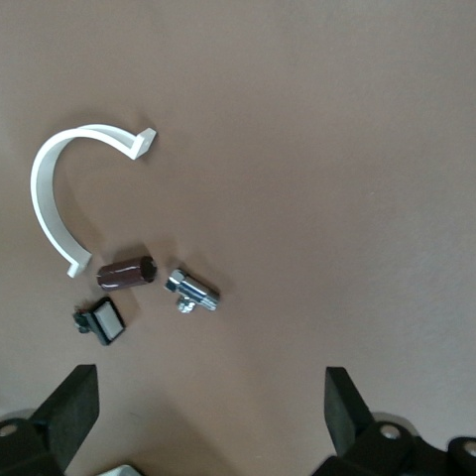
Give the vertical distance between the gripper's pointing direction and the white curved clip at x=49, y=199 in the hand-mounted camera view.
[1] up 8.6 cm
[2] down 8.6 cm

1

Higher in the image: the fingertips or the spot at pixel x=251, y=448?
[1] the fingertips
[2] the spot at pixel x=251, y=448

1

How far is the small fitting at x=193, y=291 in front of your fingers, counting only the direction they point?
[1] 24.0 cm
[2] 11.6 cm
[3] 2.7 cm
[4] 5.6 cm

1

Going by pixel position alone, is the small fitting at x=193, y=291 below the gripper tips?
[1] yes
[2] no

2

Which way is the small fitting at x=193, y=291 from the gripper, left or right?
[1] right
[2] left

2

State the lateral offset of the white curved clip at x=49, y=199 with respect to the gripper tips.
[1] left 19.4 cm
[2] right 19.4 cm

1

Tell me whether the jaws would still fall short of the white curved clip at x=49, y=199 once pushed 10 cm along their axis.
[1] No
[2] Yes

2

